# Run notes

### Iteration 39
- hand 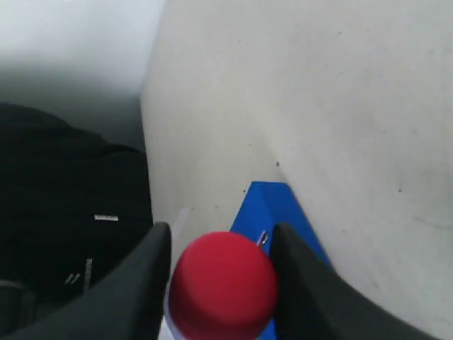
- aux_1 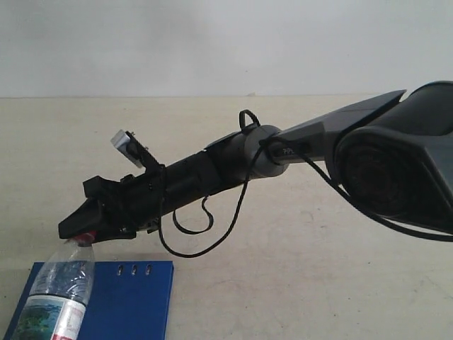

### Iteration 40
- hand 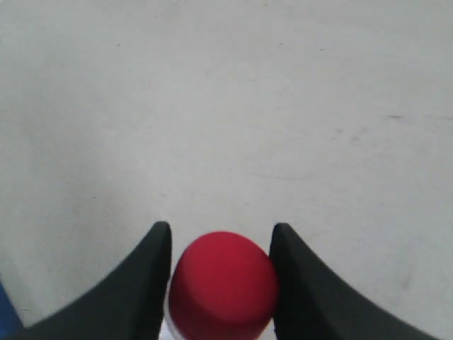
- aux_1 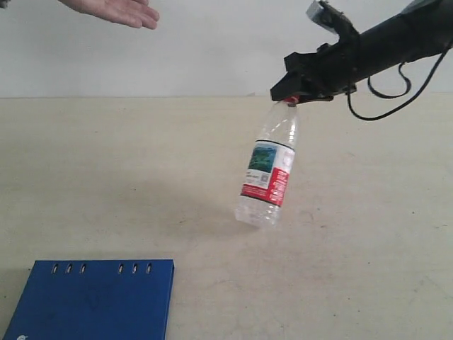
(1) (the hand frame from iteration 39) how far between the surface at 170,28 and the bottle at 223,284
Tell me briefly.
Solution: roughly 527 millimeters
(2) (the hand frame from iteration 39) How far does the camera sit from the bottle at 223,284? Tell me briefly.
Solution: Somewhere near 93 millimeters.
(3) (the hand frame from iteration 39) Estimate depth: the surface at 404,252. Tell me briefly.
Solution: Around 129 millimeters.
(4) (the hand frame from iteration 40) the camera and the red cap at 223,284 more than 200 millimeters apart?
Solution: No.
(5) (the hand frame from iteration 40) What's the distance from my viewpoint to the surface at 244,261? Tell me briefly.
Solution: I'd estimate 100 millimeters.
